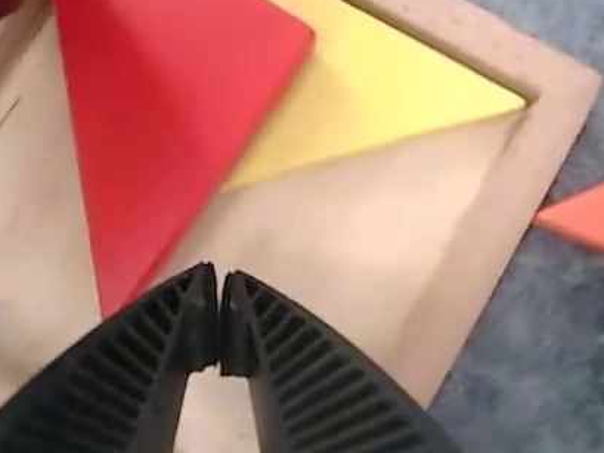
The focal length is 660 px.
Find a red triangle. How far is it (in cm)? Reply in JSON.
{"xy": [182, 59], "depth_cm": 12.6}
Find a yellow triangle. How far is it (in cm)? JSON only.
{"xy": [371, 89], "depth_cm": 13.4}
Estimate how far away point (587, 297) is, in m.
0.139
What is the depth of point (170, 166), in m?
0.126
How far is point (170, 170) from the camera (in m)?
0.126
